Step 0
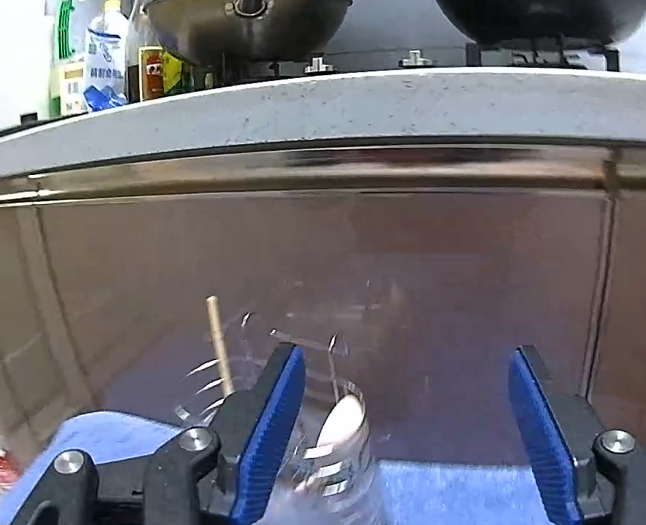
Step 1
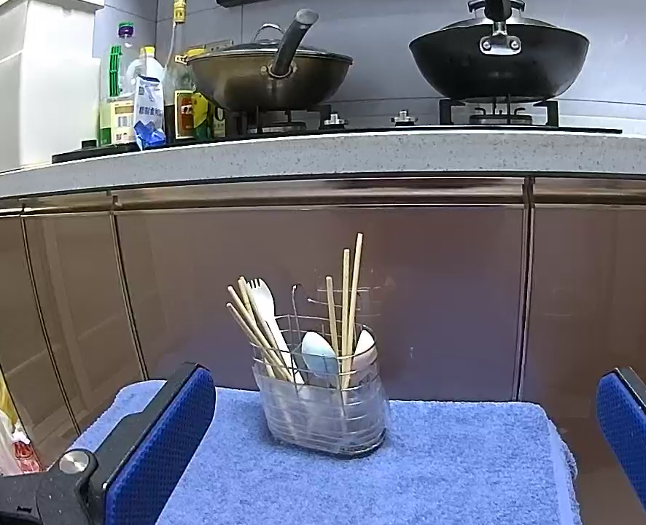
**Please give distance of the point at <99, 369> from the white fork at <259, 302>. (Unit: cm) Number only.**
42

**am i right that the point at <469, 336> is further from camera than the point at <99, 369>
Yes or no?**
no

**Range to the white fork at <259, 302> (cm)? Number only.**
51

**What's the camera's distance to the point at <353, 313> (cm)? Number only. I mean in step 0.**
35

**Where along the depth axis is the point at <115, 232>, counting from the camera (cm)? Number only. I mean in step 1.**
63

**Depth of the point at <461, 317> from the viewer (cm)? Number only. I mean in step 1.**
52

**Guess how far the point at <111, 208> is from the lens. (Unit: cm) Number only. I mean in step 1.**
62

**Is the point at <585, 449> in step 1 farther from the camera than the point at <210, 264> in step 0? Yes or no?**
yes

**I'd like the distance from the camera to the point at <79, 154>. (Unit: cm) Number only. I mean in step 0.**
39

